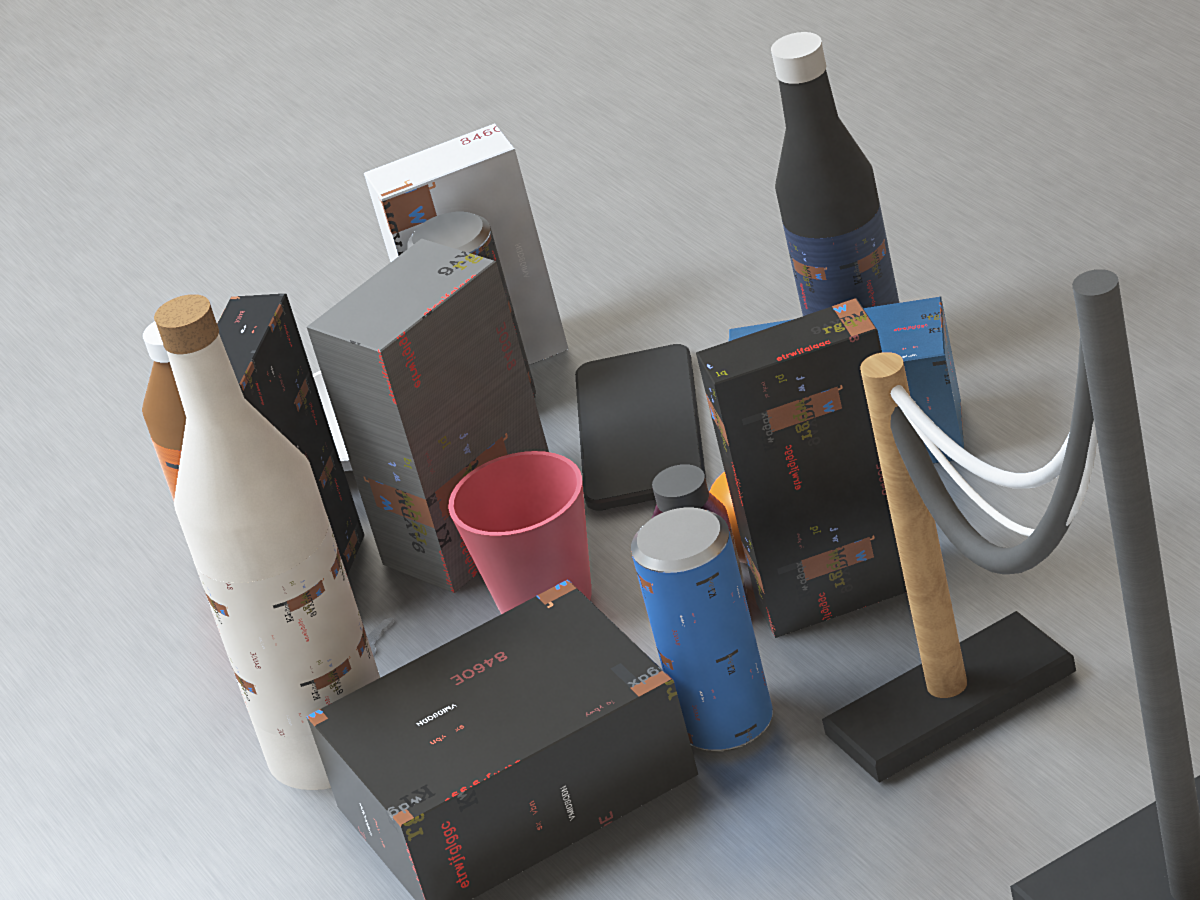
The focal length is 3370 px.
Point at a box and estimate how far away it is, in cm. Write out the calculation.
Location: (425, 398)
Edge pixels: (344, 445), (530, 386)
Span in pixels = sqrt((530 - 344)^2 + (445 - 386)^2) = 195 px
Actual span: about 11.6 cm
Distance from the camera = focal length * actual span / span in pixels = 3370 * 11.6 / 195 = 200.5 cm
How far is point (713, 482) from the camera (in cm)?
204.2
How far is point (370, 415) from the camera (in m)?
1.955
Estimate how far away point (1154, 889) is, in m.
1.663
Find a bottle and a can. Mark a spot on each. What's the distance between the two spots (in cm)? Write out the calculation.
Bottle: at (261, 551), depth: about 179.2 cm
Can: at (703, 626), depth: about 178.5 cm
Gap in the image plane: about 23.8 cm
Depth gap = 179.2 - 178.5 = 0.7 cm
Straight-line distance = sqrt(gap in the image plane^2 + depth gap^2) = sqrt(23.8^2 + 0.7^2) = 23.8 cm
